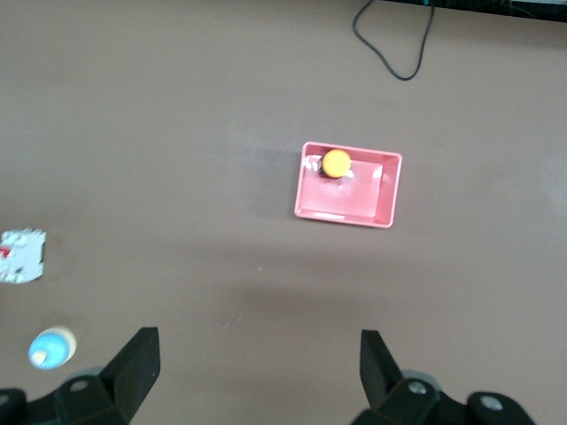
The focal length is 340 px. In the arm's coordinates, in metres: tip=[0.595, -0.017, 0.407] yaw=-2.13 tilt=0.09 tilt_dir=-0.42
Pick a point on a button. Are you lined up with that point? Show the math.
Button: at (336, 164)
Where the gripper would land: (280, 243)
Offset right in the image ~ 0.082 m
Offset up in the image ~ 0.121 m
Image right, in the arm's axes = (cos(yaw), sin(yaw)) = (cos(-2.13), sin(-2.13)) = (-0.531, -0.848)
Image up, in the arm's axes = (-sin(yaw), cos(yaw)) = (0.848, -0.531)
Move = offset right * image right + offset up * image up = 0.082 * (-0.531, -0.848) + 0.121 * (0.848, -0.531) = (0.059, -0.134) m
New position = tip + move = (0.595, -0.017) + (0.059, -0.134) = (0.654, -0.151) m
Distance to move = sqrt(0.059**2 + (-0.134)**2) = 0.146 m
Lined up (within 0.02 m)? 0.146 >= 0.02, so no
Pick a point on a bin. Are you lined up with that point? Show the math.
Bin: at (368, 190)
Where the gripper would land: (280, 243)
Offset right in the image ~ 0.146 m
Offset up in the image ~ 0.085 m
Image right, in the arm's axes = (cos(yaw), sin(yaw)) = (cos(-2.13), sin(-2.13)) = (-0.531, -0.848)
Image up, in the arm's axes = (-sin(yaw), cos(yaw)) = (0.848, -0.531)
Move = offset right * image right + offset up * image up = 0.146 * (-0.531, -0.848) + 0.085 * (0.848, -0.531) = (-0.005, -0.169) m
New position = tip + move = (0.595, -0.017) + (-0.005, -0.169) = (0.590, -0.186) m
Distance to move = sqrt((-0.005)**2 + (-0.169)**2) = 0.169 m
Lined up (within 0.02 m)? 0.169 >= 0.02, so no
